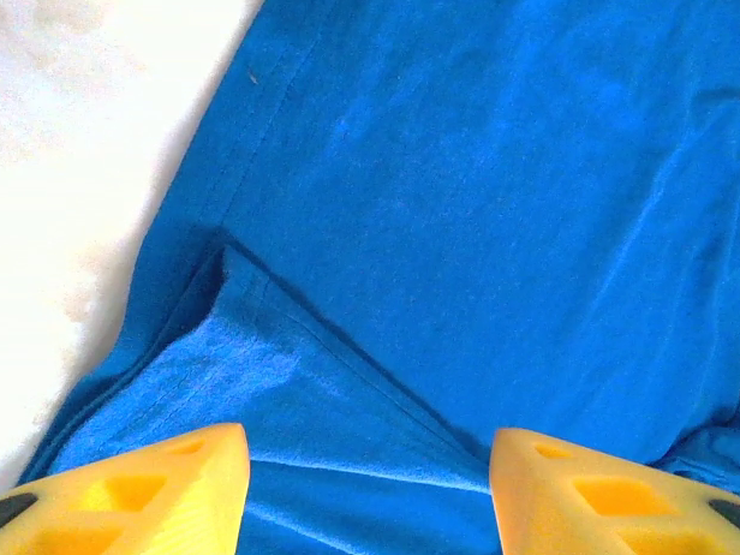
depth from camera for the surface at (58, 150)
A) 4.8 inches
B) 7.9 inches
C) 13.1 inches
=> A)
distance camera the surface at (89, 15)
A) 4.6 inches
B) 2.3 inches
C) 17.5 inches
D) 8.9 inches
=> A)
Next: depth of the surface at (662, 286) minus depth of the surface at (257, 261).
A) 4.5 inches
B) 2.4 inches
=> A)
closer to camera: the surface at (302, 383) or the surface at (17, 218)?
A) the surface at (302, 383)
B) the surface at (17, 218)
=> B)
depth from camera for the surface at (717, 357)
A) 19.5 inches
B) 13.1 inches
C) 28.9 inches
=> B)
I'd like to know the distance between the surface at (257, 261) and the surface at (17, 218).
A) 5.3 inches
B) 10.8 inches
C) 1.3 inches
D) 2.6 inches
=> D)
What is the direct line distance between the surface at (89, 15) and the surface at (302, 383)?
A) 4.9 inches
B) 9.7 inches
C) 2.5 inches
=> A)
